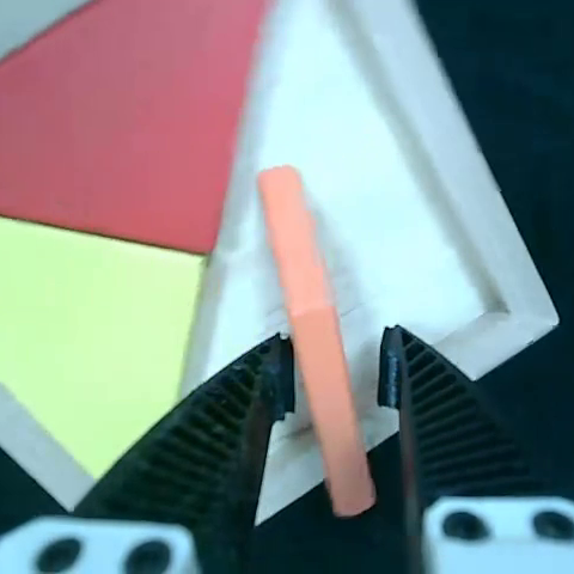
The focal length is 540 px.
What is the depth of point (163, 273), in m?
0.120
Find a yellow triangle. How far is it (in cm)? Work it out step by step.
Pixel: (68, 336)
Endpoints: (44, 427), (82, 235)
Size in pixels = √((82 - 44)² + (427 - 235)²) = 196 px
True size ≈ 4.5 cm
Distance = focal length · true size / size in pixels = 540 · 4.5 / 196 = 12.4 cm
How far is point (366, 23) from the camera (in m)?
0.115
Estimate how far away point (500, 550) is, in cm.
7.2
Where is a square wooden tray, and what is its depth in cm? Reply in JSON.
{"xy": [456, 179], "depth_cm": 12.8}
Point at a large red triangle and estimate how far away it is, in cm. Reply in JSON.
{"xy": [116, 97], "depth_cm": 10.8}
